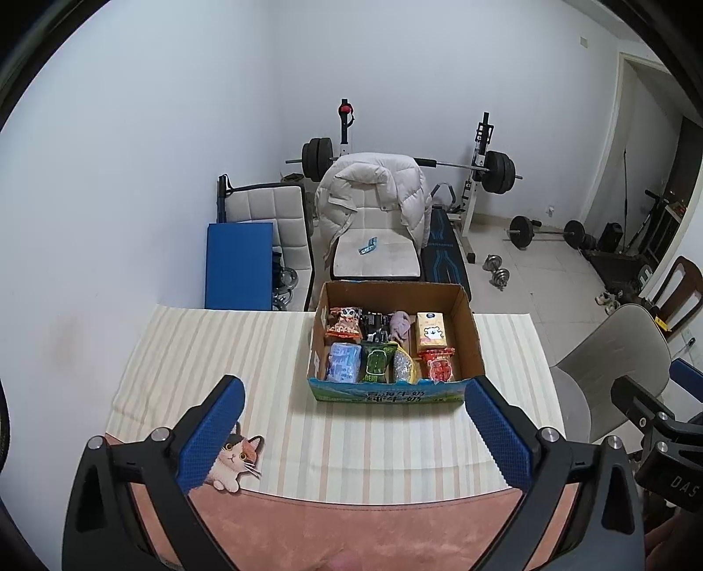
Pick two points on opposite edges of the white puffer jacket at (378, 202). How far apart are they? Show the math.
Actual size ≈ 61.8 cm
Endpoints: (316, 209), (431, 198)
Apparent size = sqrt((431 - 316)^2 + (209 - 198)^2) = 116 px
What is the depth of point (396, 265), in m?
1.275
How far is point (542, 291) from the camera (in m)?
1.682
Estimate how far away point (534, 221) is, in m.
2.117
